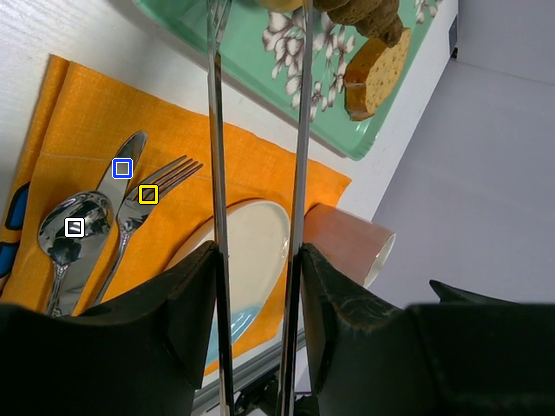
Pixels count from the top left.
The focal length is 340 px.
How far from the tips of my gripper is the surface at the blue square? Looks like 10.7 centimeters.
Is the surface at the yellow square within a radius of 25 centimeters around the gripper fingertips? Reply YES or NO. YES
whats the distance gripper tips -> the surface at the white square 10.3 centimeters.
